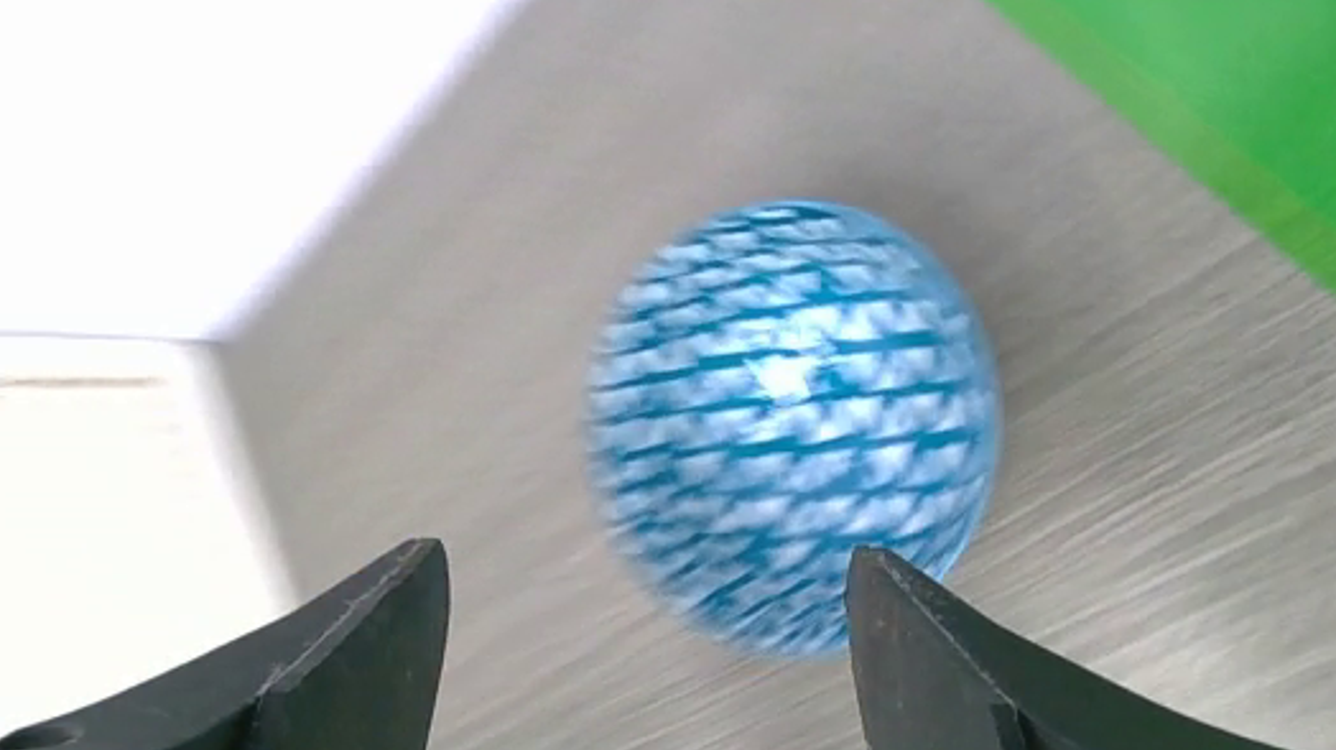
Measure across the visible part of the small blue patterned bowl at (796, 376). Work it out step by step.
Real size ≈ 11.4 cm
Edges: (620, 548), (959, 294)
Size in pixels = √((959 - 620)² + (548 - 294)²) = 424 px
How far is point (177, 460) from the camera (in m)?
0.49
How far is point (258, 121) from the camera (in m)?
0.39
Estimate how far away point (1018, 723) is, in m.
0.08
